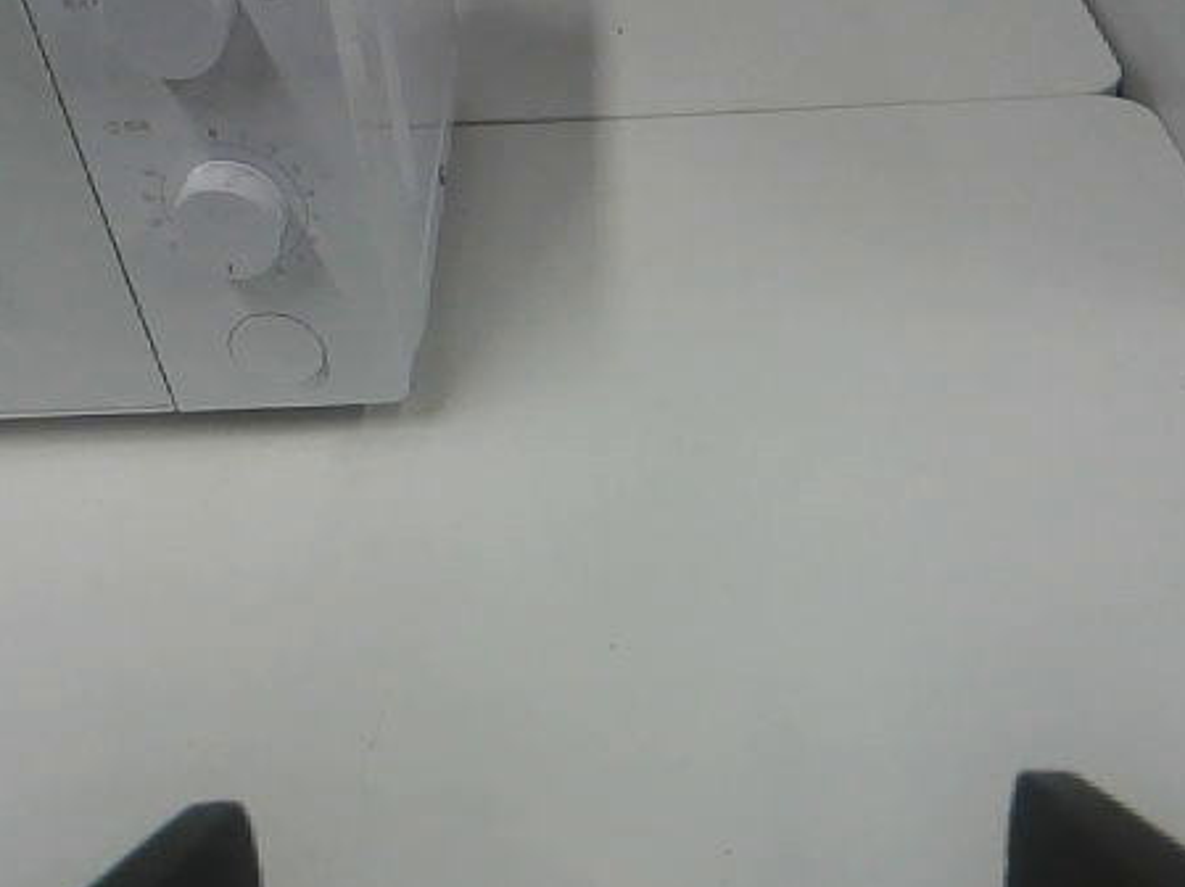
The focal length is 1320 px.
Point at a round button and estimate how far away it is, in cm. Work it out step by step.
Location: (278, 347)
Opposite edges: (230, 349), (323, 349)
Size in the image = 323 − 230 = 93 px
True size ≈ 3.4 cm
Depth = focal length × true size / size in the image = 1320 × 3.4 / 93 = 48.3 cm
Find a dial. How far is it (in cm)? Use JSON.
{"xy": [167, 1], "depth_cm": 38.3}
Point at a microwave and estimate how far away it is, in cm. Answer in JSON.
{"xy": [77, 180], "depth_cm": 44.0}
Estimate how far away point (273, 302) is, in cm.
48.3
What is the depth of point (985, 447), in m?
0.506
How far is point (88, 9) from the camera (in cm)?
39.6
